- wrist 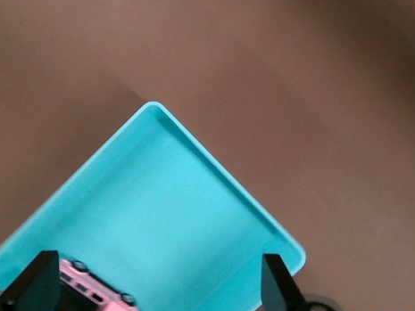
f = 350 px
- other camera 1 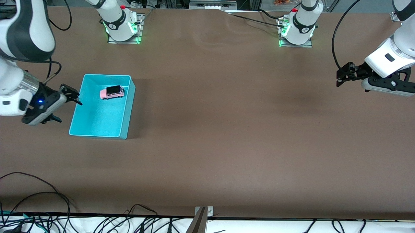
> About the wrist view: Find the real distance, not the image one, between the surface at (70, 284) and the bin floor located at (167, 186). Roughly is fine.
7 inches
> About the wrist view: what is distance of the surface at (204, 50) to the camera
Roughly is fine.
18 inches
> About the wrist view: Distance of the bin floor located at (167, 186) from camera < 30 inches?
Yes
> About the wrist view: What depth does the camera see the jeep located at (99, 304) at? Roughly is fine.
17 inches
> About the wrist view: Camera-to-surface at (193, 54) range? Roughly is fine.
18 inches
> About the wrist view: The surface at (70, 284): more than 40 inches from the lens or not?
No
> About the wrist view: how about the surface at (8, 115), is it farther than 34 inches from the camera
No
